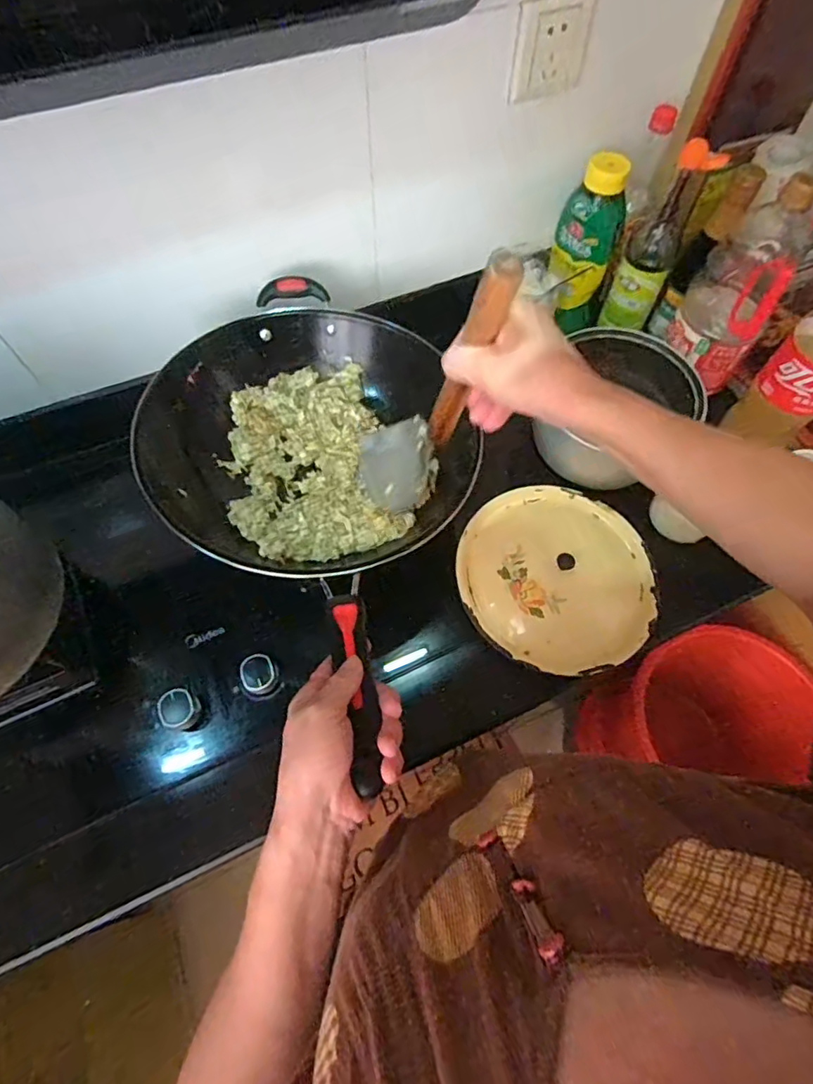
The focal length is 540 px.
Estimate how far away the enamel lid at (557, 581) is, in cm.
68.5
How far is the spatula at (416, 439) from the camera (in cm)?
49.3
